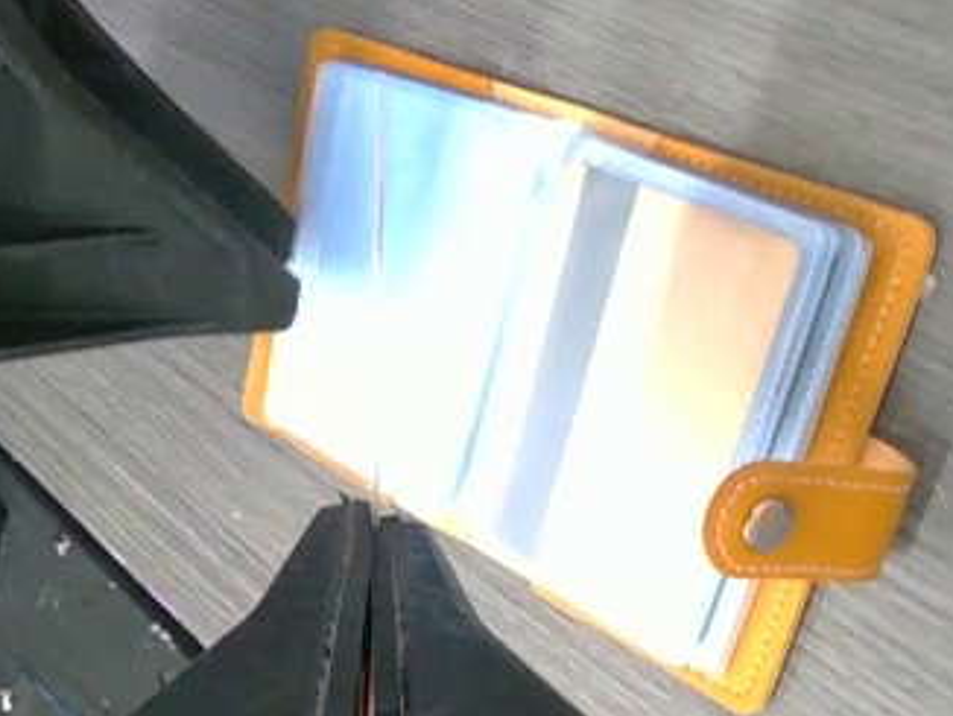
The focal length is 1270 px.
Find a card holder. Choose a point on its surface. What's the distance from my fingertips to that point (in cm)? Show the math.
Where the fingertips would meet: at (366, 540), depth ≈ 14.9 cm
Card holder: at (580, 363), depth ≈ 26.3 cm
Ahead = object depth - fingertip depth = 26.3 - 14.9 = 11.4 cm
Right of the fingertips ≈ 4.2 cm
Down from the fingertips ≈ -2.4 cm
Distance = √(ahead² + right² + down²) = √(11.4² + 4.2² + (-2.4)²) = 12.4 cm
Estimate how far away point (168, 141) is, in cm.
27.9
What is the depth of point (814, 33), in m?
0.23
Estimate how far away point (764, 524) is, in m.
0.21
